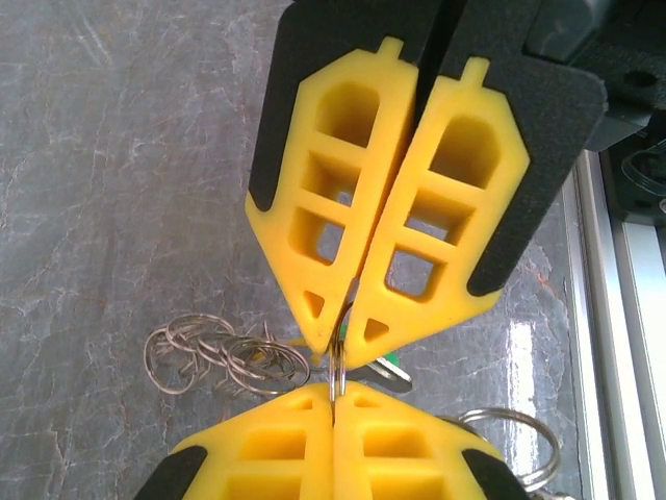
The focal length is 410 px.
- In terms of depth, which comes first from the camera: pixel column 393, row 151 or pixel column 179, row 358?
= pixel column 393, row 151
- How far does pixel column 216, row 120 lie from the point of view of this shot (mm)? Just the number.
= 348
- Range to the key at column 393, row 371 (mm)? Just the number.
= 229
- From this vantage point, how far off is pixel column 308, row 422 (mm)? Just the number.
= 72
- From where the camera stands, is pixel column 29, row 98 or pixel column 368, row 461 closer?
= pixel column 368, row 461
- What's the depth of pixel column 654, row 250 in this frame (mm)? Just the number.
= 275
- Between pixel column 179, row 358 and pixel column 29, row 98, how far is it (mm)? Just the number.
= 299
